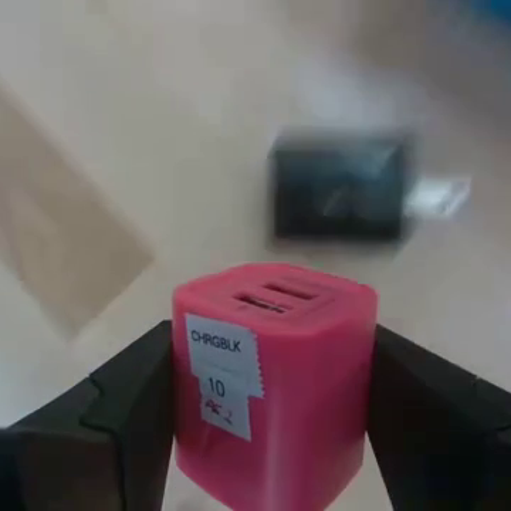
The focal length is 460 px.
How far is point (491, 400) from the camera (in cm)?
6.7
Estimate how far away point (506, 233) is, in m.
0.15
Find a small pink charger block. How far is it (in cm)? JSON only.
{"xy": [273, 320], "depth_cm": 7.0}
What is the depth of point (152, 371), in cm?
7.7
